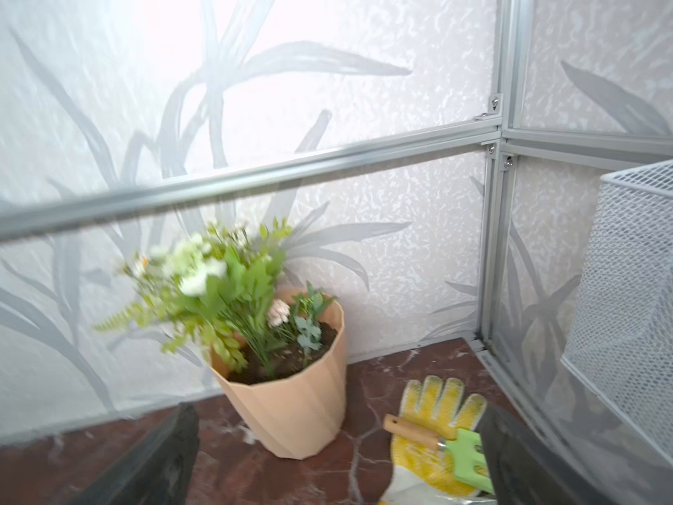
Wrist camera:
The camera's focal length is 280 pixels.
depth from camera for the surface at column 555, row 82 Around 363 mm.
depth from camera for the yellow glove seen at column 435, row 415 Around 437 mm.
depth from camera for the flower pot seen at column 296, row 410 Around 367 mm.
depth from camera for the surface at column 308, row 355 Around 437 mm.
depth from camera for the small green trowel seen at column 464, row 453 Around 388 mm.
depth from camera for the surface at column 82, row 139 Around 407 mm.
